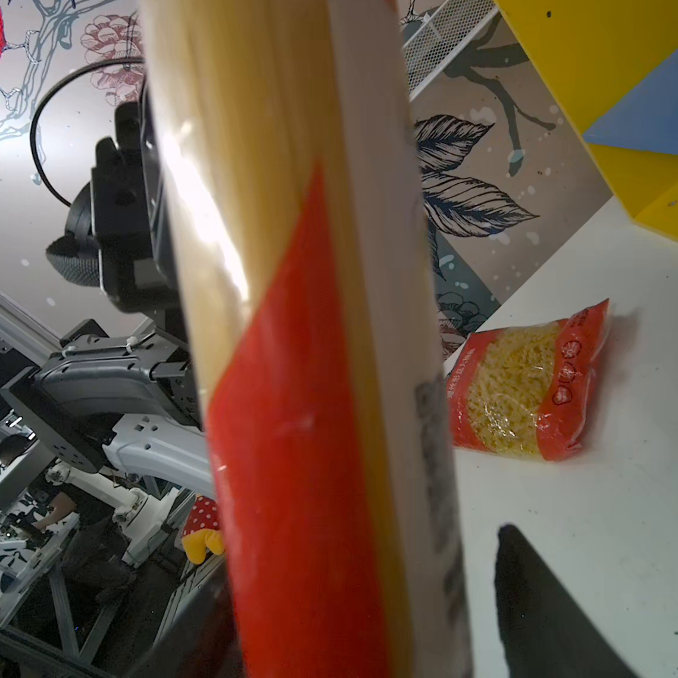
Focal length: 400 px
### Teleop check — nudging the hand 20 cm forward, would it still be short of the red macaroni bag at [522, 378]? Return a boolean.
True

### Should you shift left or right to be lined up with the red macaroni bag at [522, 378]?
From what I can see, right.

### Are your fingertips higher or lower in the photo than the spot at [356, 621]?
The fingertips are higher in the photo.

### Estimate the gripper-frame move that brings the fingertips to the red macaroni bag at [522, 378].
Go 15.8 cm to the right, 17.0 cm down and 30.2 cm forward.

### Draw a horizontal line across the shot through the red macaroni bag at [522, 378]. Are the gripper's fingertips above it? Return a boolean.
False.

